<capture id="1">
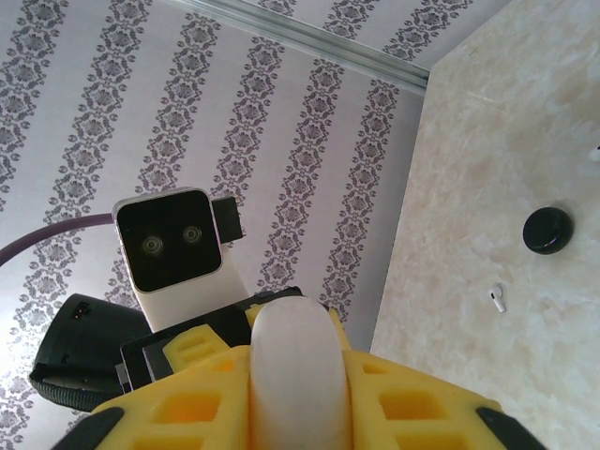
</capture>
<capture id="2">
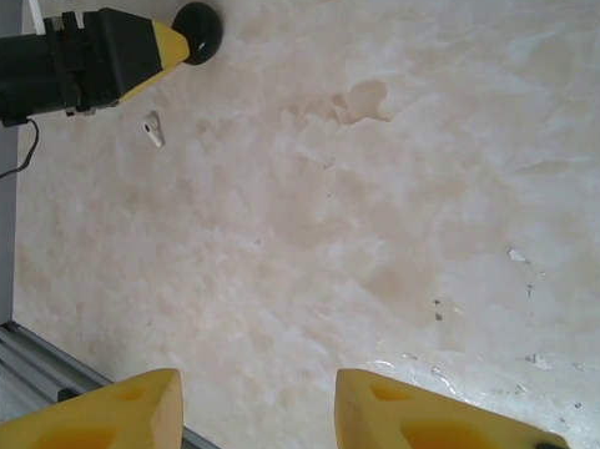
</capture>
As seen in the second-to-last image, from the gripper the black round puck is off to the right.
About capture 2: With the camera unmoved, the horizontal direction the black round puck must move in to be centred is right.
